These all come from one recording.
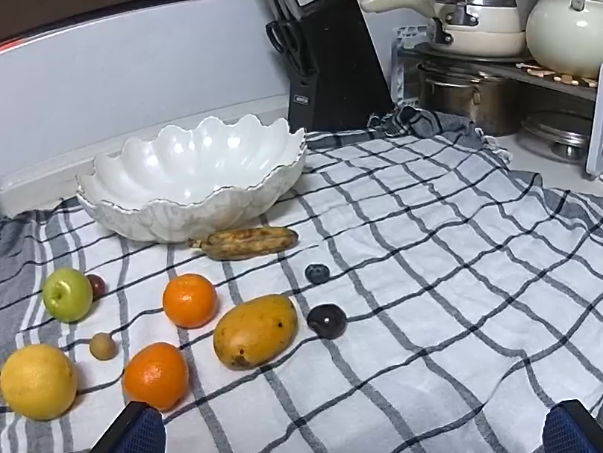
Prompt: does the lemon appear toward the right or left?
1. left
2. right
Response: 1

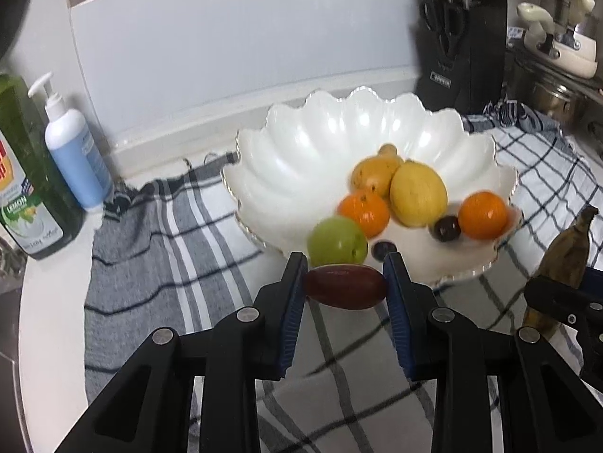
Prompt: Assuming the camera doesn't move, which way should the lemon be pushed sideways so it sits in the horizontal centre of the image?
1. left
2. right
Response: 1

